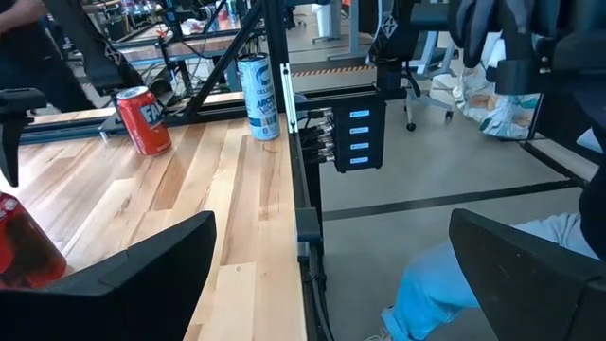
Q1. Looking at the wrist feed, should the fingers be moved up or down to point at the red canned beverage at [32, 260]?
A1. Down.

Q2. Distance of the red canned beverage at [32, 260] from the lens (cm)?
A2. 34.1 cm.

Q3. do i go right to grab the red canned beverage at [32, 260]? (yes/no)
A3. No.

